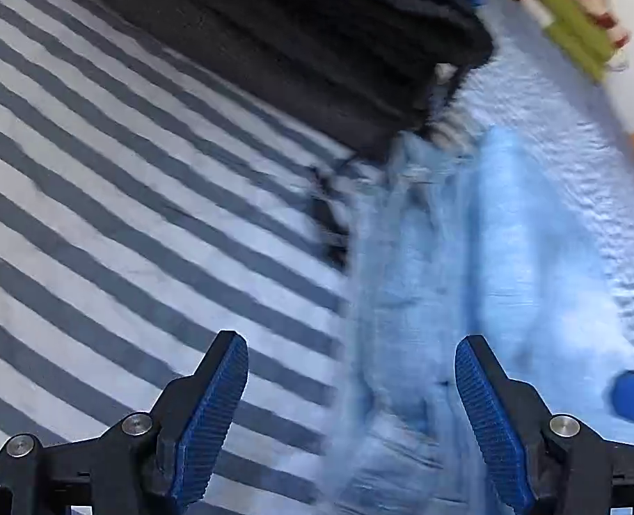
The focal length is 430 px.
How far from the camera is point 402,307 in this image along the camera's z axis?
0.191m

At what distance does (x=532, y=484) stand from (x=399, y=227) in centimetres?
16.4

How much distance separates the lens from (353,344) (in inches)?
7.22

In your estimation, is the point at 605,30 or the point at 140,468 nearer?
the point at 140,468

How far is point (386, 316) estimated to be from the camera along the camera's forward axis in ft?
0.618

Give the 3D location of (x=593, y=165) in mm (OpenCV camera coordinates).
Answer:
(443, -140, 572)

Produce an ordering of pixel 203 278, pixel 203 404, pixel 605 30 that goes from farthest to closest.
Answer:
pixel 605 30 > pixel 203 278 > pixel 203 404

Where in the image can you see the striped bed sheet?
(3,204)

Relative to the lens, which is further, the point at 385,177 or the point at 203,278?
the point at 385,177

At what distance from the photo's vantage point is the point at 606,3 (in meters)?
1.052

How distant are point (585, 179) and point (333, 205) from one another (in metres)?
0.474

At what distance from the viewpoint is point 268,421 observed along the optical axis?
0.152 m

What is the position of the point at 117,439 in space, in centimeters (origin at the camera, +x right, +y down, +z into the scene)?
(-3.8, 3.5, 6.9)

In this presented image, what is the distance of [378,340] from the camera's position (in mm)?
183

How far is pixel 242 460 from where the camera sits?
14.0 centimetres

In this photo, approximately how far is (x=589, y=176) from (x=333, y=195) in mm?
496

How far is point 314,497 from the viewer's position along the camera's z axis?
0.144 meters

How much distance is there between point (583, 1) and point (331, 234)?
151.2 cm
